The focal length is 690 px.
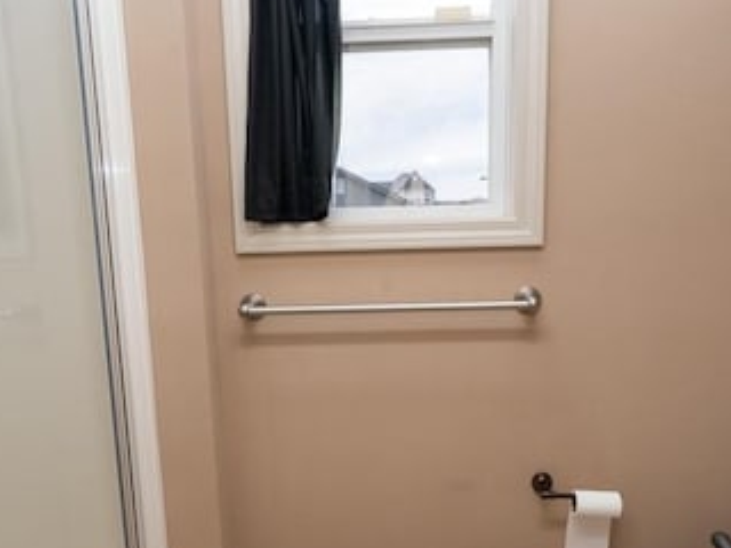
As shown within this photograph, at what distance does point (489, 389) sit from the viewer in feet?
5.08

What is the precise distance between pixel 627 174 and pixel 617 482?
2.27 ft

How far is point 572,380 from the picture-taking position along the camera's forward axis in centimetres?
152

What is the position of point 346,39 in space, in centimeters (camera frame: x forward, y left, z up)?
(159, 4, 51)

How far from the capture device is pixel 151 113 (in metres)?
1.49

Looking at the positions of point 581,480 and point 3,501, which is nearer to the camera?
point 3,501

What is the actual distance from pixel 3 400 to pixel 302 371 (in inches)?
23.8

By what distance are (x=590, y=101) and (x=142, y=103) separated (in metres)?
0.93

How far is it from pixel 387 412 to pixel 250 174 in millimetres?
610

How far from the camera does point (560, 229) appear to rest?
1501mm

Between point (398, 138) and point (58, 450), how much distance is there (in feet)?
3.29

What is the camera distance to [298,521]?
5.30 ft

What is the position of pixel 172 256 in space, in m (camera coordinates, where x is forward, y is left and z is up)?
(1.51, 0.41, 0.03)

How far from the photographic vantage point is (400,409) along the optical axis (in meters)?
1.57

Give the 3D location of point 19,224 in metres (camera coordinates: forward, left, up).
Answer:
(1.38, 0.67, 0.09)

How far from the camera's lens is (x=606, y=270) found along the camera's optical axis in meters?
1.50

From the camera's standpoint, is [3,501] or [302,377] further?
[302,377]

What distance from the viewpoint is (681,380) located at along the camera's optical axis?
1500 millimetres

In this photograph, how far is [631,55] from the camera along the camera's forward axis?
145cm

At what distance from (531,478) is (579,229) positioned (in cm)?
58
